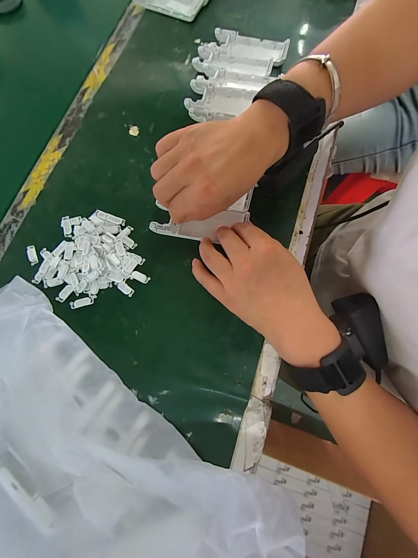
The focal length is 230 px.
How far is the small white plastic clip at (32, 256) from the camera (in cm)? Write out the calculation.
Endpoints: (29, 245), (34, 265)
Real size ~ 2.2 cm
Size in the image = sqrt((34 - 29)**2 + (265 - 245)**2) = 21 px
Distance from the camera = focal length * real size / size in the image = 230 * 2.2 / 21 = 24.1 cm
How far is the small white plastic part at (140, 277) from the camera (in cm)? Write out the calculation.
Endpoints: (131, 273), (150, 280)
Real size ~ 2.1 cm
Size in the image = sqrt((150 - 131)**2 + (280 - 273)**2) = 20 px
Distance from the camera = focal length * real size / size in the image = 230 * 2.1 / 20 = 24.1 cm
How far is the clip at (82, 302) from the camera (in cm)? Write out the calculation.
Endpoints: (69, 304), (96, 297)
Real size ~ 2.9 cm
Size in the image = sqrt((96 - 69)**2 + (304 - 297)**2) = 28 px
Distance from the camera = focal length * real size / size in the image = 230 * 2.9 / 28 = 23.8 cm
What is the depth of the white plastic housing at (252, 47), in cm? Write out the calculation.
Endpoints: (214, 36), (288, 48)
Real size ~ 10.3 cm
Size in the image = sqrt((288 - 214)**2 + (48 - 36)**2) = 75 px
Distance from the camera = focal length * real size / size in the image = 230 * 10.3 / 75 = 31.6 cm
